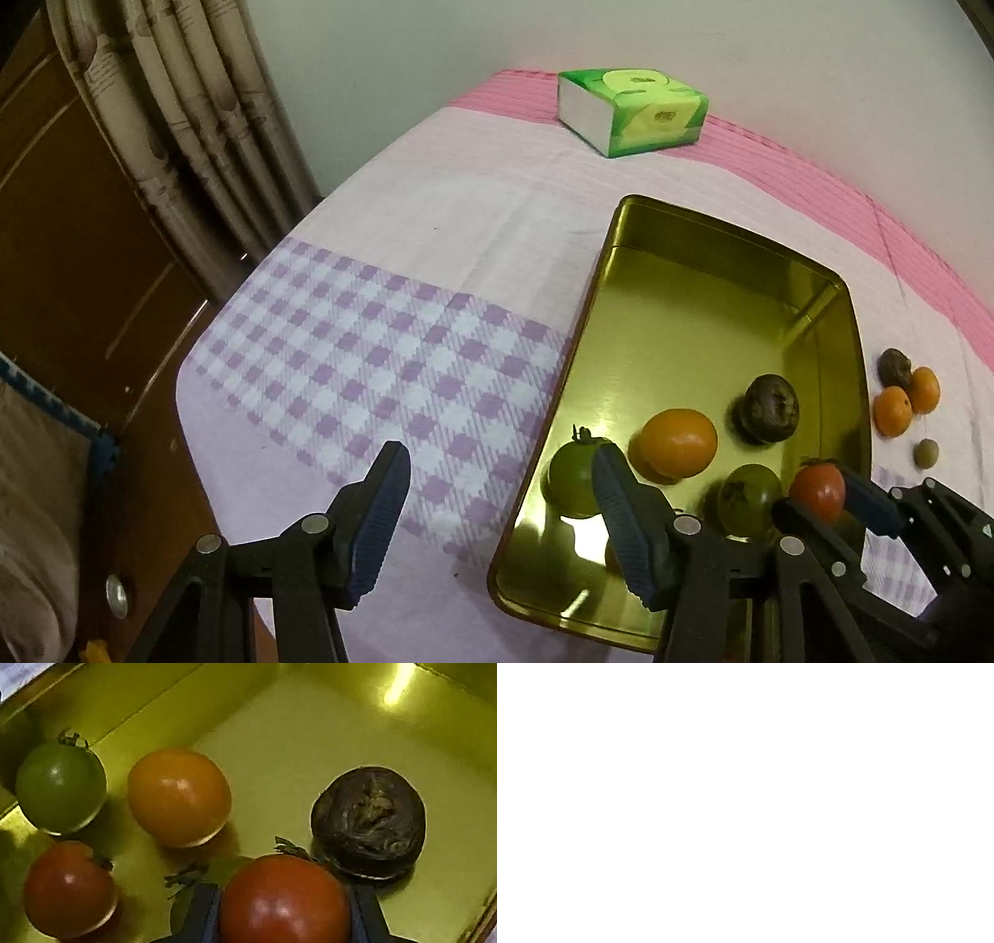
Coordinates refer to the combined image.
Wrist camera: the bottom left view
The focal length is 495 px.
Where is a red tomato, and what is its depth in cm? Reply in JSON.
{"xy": [285, 920], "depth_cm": 9.9}
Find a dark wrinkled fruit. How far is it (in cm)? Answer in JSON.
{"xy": [369, 824], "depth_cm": 15.6}
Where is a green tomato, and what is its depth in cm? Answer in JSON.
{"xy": [60, 787], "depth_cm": 16.6}
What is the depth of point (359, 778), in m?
0.17
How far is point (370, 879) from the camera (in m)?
0.17
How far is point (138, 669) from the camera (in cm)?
21.2
